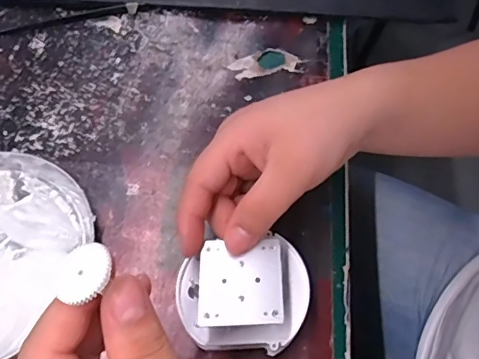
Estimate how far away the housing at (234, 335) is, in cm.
25.9
